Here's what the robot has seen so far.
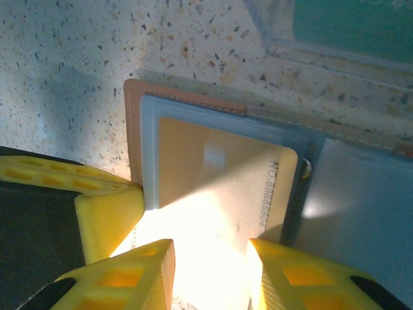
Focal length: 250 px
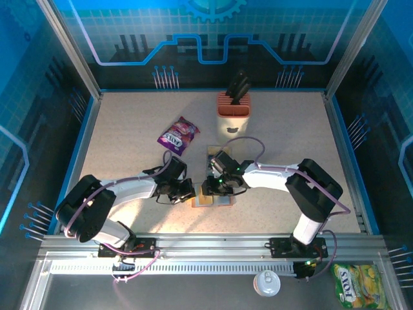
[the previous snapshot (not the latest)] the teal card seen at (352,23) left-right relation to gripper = Right
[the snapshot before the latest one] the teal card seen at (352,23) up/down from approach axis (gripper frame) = 0.075 m up
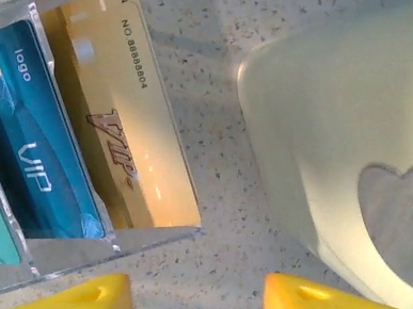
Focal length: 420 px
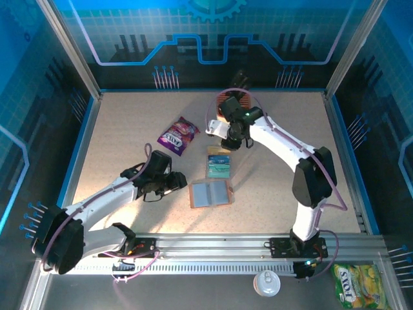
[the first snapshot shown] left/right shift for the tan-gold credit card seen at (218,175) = 0.003 m right
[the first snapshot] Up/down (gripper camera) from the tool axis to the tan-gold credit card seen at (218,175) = Up
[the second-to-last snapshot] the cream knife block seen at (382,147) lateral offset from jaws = 0.056 m right
